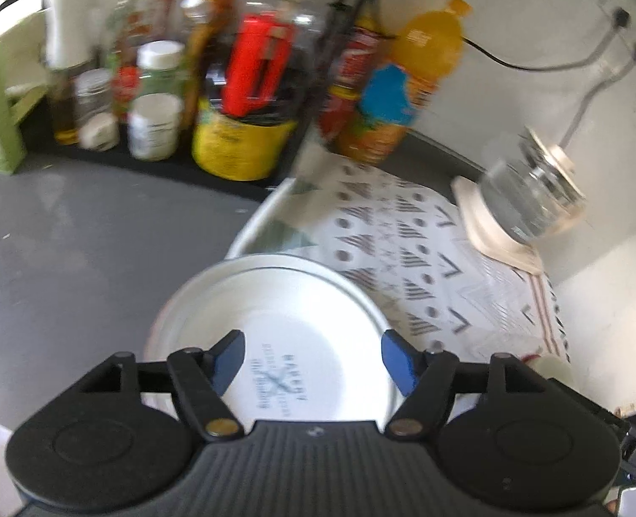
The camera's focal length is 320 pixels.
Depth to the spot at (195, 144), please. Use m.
0.327
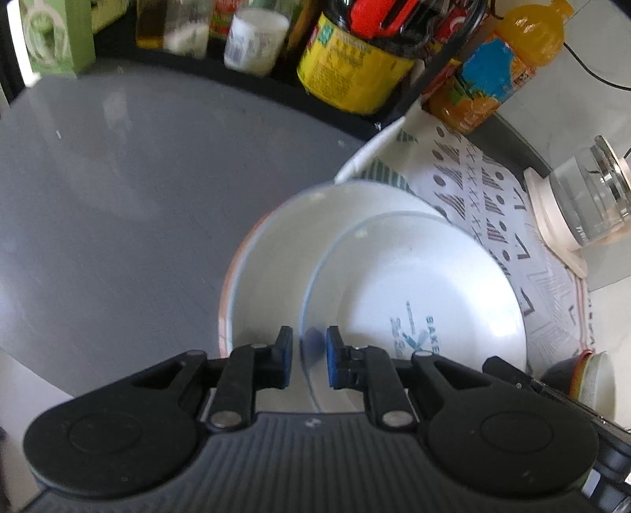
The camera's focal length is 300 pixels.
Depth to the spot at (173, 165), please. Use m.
0.202
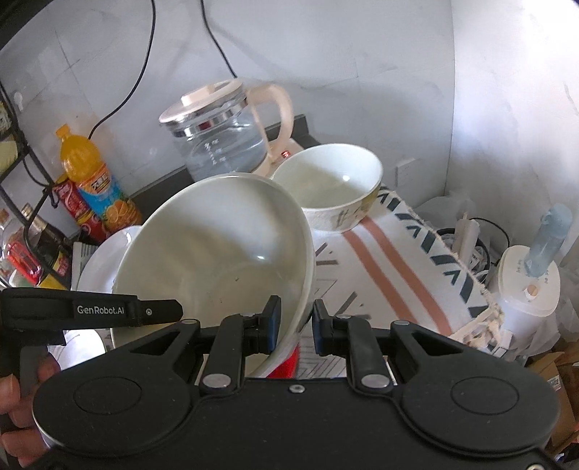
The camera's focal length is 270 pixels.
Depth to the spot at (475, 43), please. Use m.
0.487
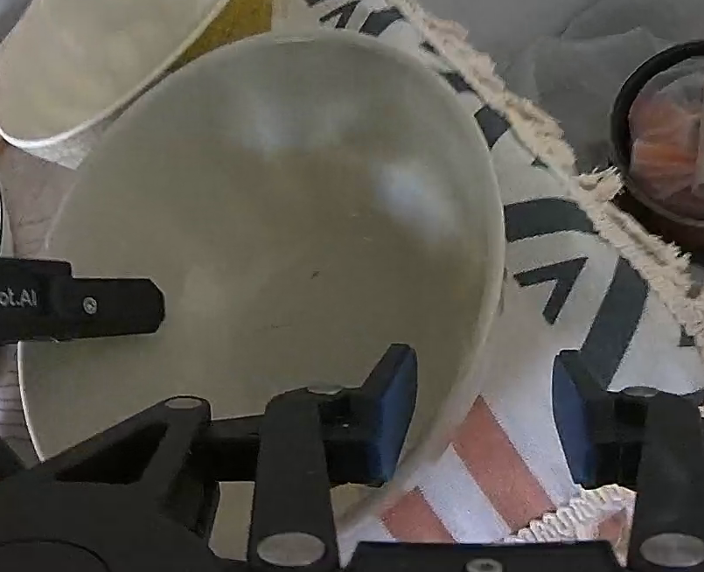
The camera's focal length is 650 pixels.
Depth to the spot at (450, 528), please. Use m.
0.190
